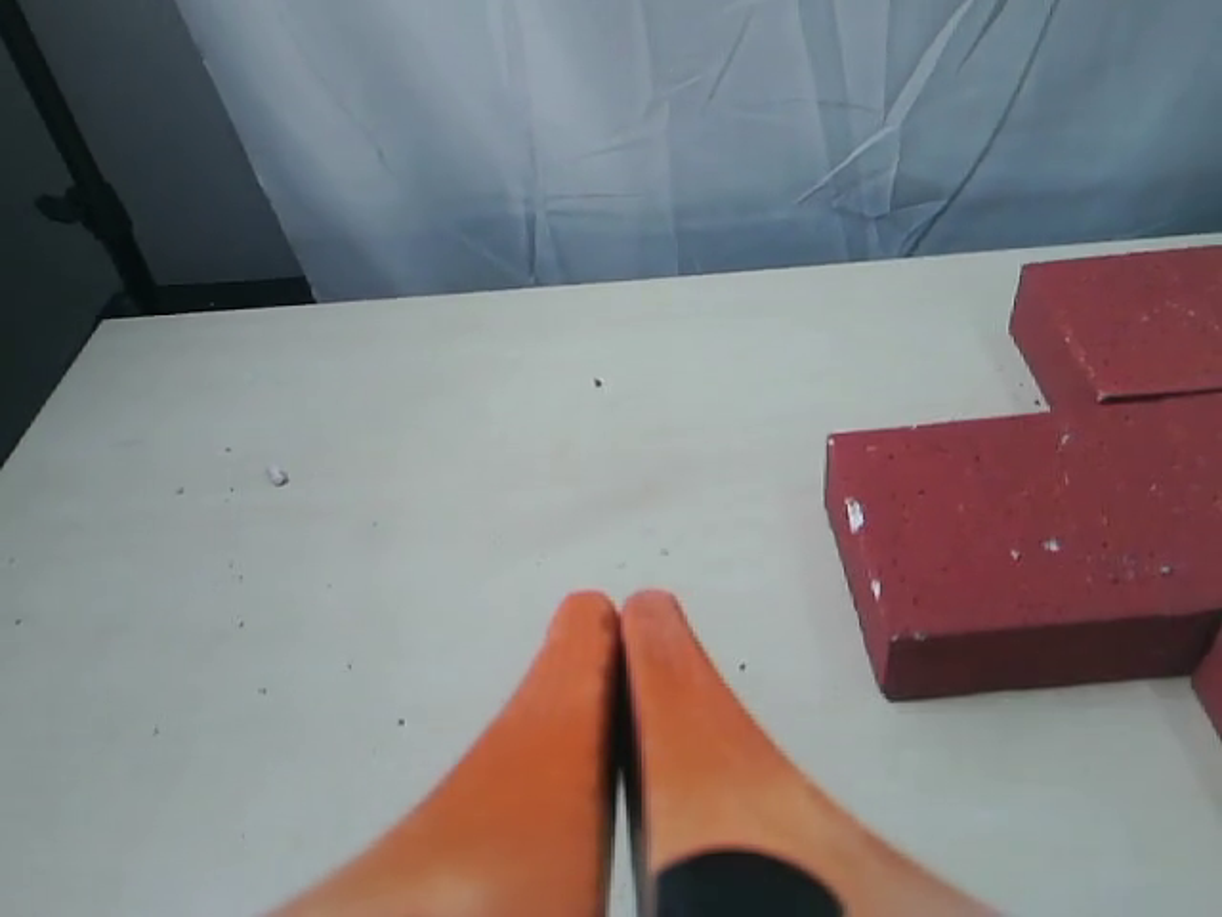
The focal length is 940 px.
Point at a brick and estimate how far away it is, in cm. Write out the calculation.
Pixel: (1024, 553)
Edges: (1020, 417), (1048, 685)
Size in the image = sqrt((1048 - 1020)**2 + (685 - 417)**2) = 269 px
Real size ~ 12.5 cm
Depth = focal length * real size / size in the image = 940 * 12.5 / 269 = 43.7 cm
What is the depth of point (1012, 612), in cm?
37.8
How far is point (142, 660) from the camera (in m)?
0.469
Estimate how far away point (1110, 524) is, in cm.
40.4
